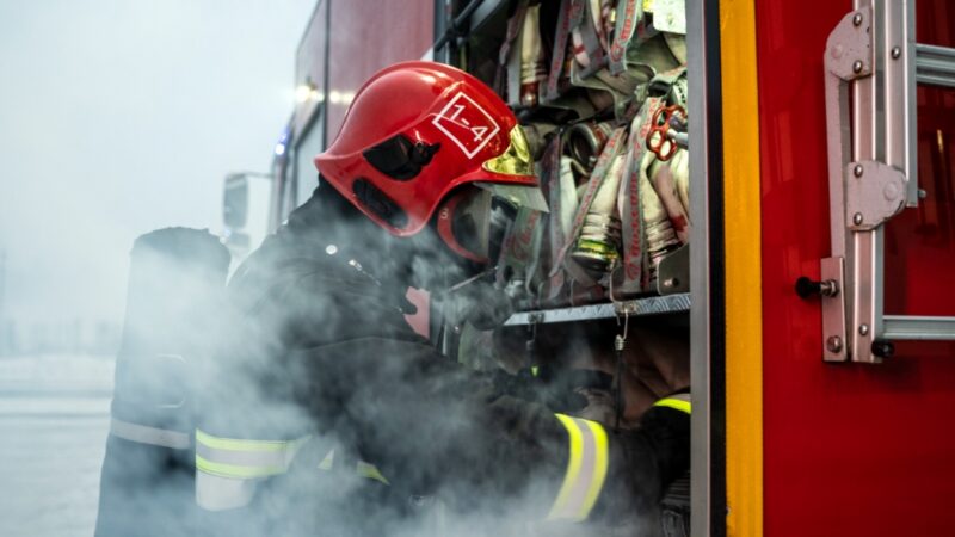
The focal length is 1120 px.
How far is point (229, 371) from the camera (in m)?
1.569
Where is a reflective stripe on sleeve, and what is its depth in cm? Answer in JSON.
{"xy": [244, 456], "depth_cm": 152.4}
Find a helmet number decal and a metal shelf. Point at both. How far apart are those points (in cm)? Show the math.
Helmet number decal: pixel (466, 124), depth ≈ 177.0 cm
Metal shelf: pixel (604, 309), depth ≈ 188.3 cm
Offset across the image ≈ 37.6 cm
Depth offset = 188.3 - 177.0 = 11.3 cm
Distance = √(offset across the image² + depth offset²) = √(37.6² + 11.3²) = 39.3 cm
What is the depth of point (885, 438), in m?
1.361
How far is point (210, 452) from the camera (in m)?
1.517
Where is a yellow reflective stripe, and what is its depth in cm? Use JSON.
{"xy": [581, 469], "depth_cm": 150.6}
